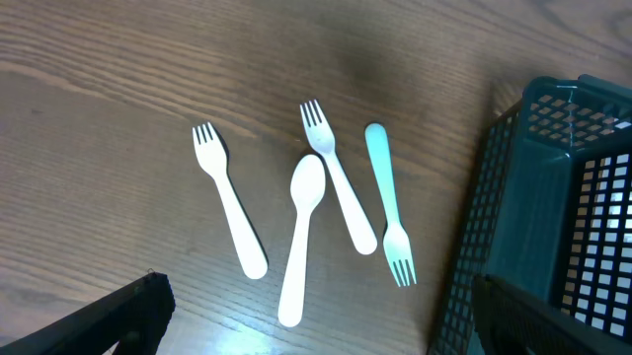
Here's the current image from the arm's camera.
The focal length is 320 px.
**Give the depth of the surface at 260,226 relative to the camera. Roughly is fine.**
31 cm

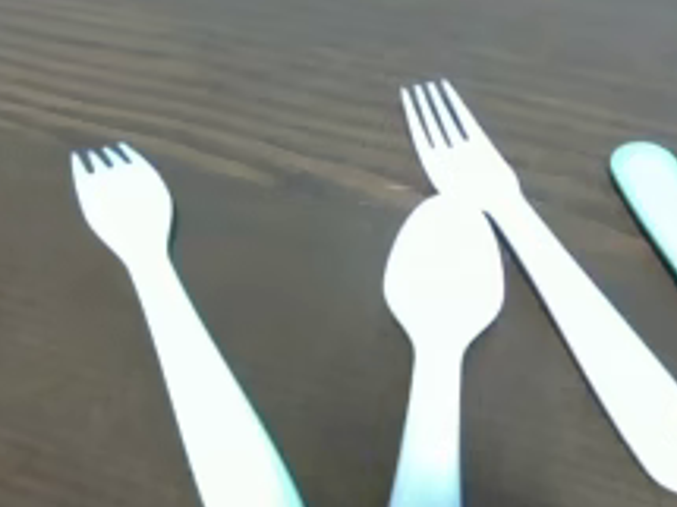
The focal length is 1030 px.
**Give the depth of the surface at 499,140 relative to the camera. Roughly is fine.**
35 cm

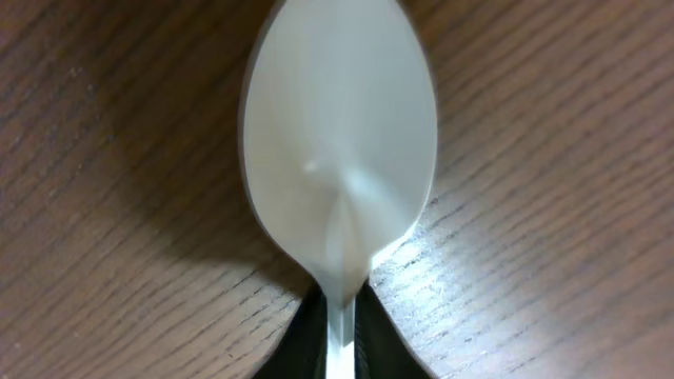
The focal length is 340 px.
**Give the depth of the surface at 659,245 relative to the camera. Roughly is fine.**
9 cm

